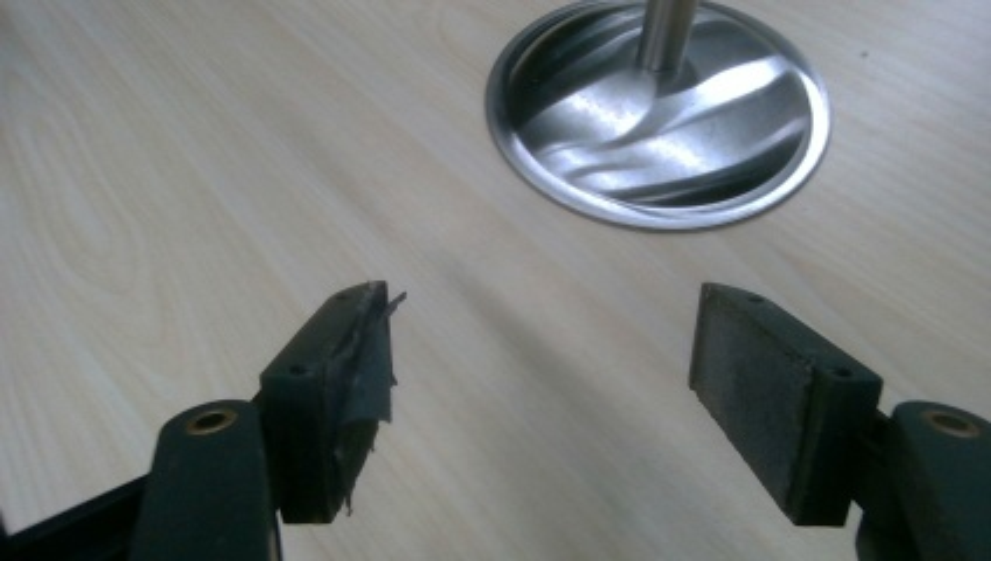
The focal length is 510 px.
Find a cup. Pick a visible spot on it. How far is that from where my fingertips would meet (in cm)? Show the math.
Where the fingertips would meet: pixel (534, 319), depth ~ 11.2 cm
Cup: pixel (714, 164), depth ~ 20.2 cm
Forward = object depth - fingertip depth = 20.2 - 11.2 = 9.0 cm
Right of the fingertips ~ 7.9 cm
Down from the fingertips ~ -5.5 cm
Total distance = sqrt(forward**2 + right**2 + down**2) = sqrt(9.0**2 + 7.9**2 + (-5.5)**2) = 13.2 cm
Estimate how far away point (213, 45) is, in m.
0.258
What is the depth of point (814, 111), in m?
0.214
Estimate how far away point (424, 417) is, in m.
0.166
